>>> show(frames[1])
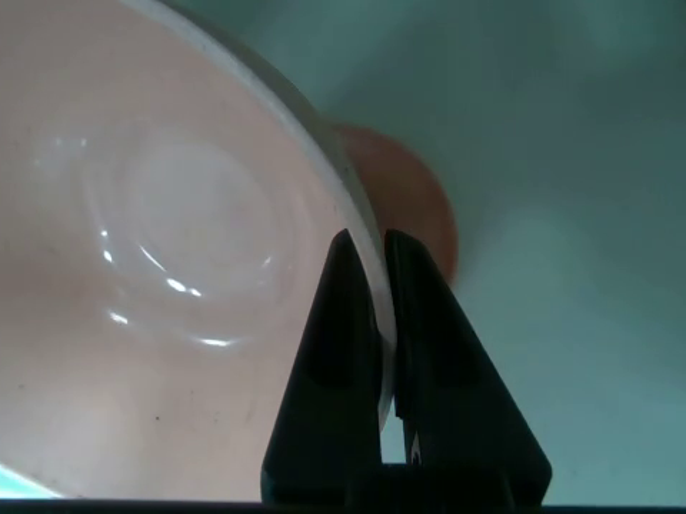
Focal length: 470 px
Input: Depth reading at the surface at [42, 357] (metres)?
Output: 0.170
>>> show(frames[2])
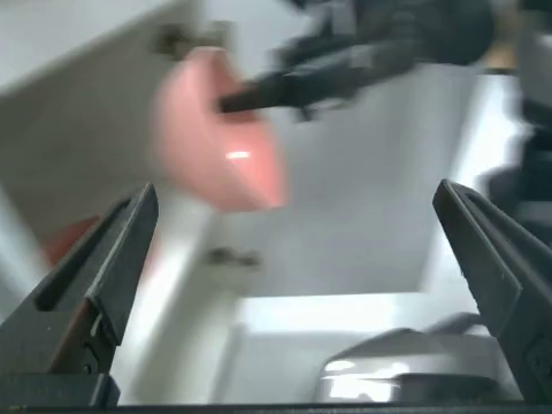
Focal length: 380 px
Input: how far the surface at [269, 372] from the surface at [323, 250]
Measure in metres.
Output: 0.294
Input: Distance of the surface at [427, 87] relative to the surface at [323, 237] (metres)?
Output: 0.304
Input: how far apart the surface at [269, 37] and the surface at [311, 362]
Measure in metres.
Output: 0.641
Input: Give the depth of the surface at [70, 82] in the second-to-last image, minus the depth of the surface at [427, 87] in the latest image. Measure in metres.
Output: -0.370
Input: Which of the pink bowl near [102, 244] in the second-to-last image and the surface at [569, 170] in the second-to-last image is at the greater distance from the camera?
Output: surface at [569, 170] in the second-to-last image
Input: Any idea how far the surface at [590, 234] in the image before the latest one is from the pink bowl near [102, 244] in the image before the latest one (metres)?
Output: 0.225
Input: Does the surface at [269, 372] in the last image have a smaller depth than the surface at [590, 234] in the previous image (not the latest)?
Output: no
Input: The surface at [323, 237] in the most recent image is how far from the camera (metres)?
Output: 0.692
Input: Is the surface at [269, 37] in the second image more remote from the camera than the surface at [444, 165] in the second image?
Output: no
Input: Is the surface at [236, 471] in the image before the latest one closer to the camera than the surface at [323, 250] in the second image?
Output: yes
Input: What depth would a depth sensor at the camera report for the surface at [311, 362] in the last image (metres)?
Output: 0.803
